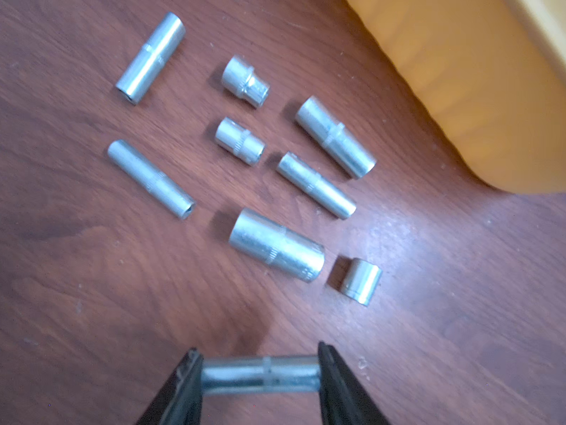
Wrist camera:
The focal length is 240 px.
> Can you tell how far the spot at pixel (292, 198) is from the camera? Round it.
13 centimetres
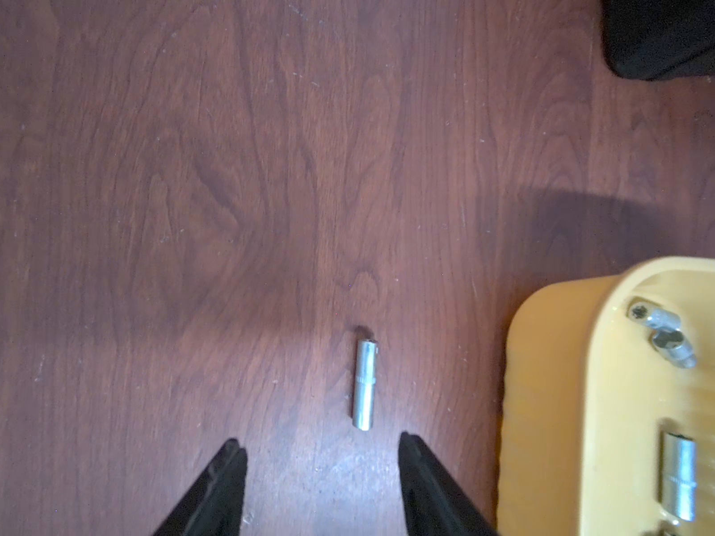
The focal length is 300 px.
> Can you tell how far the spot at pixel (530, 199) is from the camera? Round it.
21 centimetres
